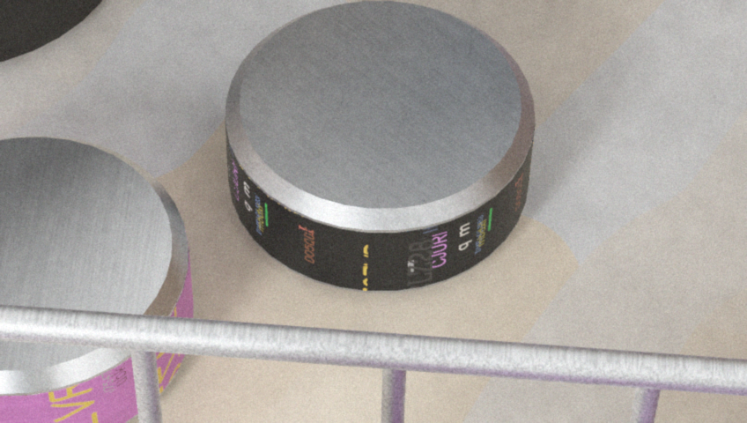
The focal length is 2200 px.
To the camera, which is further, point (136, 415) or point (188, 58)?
point (188, 58)

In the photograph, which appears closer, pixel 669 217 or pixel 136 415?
pixel 136 415

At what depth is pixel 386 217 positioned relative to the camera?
57.6 cm

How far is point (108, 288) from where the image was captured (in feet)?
1.828

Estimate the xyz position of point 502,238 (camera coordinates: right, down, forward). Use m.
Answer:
(0.036, 0.007, 0.605)

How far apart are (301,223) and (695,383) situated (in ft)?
0.675

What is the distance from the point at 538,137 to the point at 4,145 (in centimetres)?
15.5

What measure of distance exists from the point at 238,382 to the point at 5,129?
0.373 ft

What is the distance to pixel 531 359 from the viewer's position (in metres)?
0.394

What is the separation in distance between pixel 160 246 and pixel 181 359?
0.032 m

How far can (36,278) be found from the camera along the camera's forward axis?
0.559 metres

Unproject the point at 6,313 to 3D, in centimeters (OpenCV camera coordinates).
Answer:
(-6.6, 1.8, 39.8)

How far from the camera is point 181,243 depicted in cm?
57.0

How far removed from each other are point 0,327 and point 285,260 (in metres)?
0.206

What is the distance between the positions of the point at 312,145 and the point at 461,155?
0.131ft

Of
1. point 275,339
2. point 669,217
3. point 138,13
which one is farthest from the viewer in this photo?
point 138,13

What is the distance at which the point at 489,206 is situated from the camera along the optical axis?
0.586m

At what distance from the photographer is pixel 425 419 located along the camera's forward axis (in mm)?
575

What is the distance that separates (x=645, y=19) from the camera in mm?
670

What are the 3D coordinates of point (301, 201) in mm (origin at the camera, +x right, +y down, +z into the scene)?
(-19, -3, 579)

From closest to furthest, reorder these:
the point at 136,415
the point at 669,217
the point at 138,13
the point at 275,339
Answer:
the point at 275,339 → the point at 136,415 → the point at 669,217 → the point at 138,13

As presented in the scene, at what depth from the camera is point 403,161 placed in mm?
586
